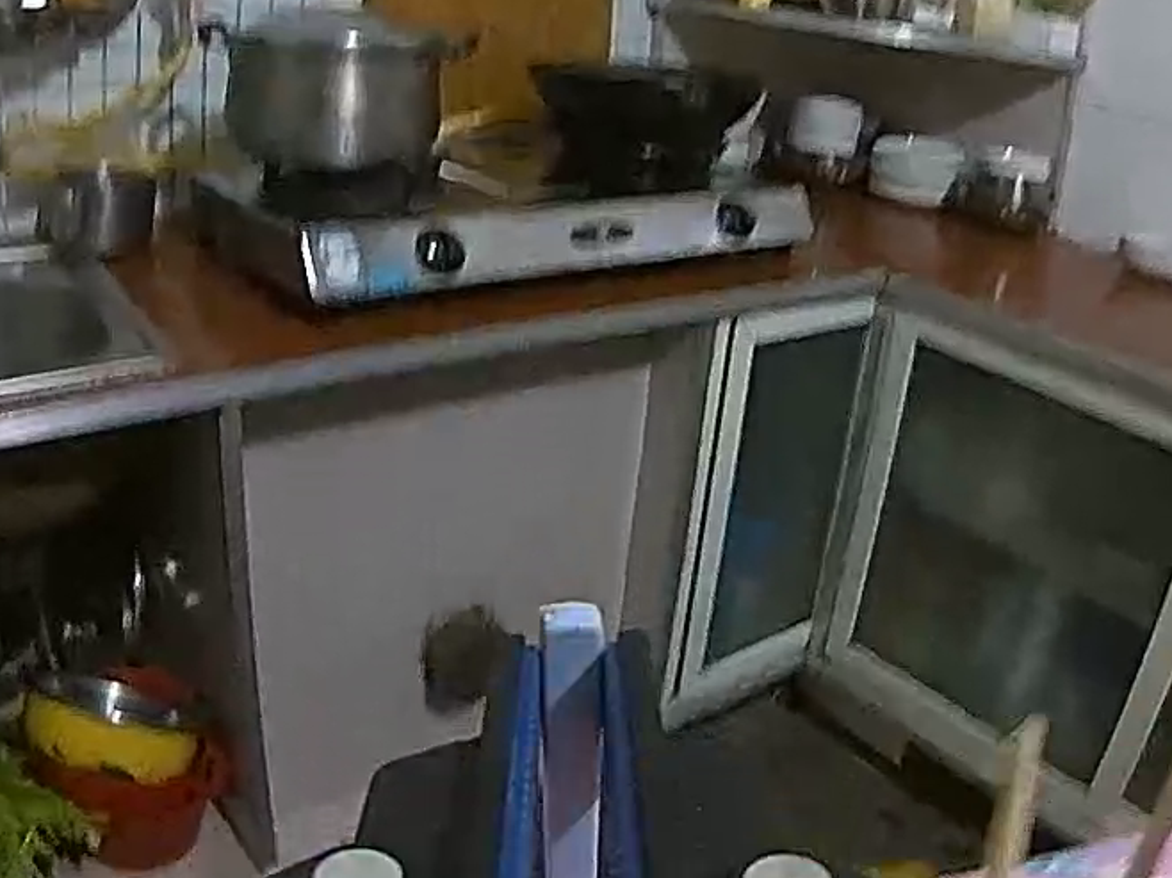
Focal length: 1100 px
object width the pot at (335, 88) (metres):
0.236
the pot at (335, 88) camera depth (metres):
1.110
